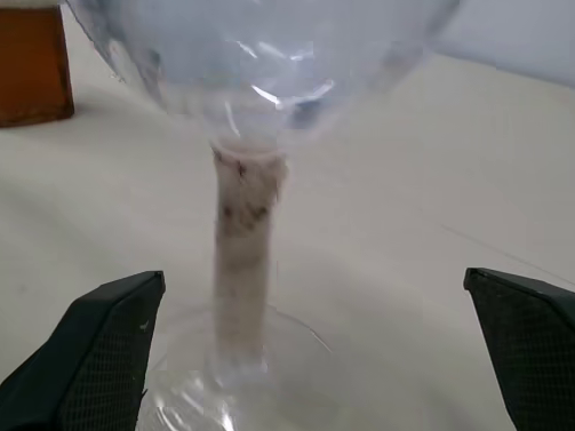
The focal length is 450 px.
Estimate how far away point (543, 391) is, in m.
0.073
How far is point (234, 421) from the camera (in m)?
0.138
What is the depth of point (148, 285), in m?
0.090
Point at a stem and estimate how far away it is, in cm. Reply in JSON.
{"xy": [249, 182], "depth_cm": 9.4}
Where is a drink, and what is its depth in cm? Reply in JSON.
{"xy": [33, 93], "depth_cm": 30.4}
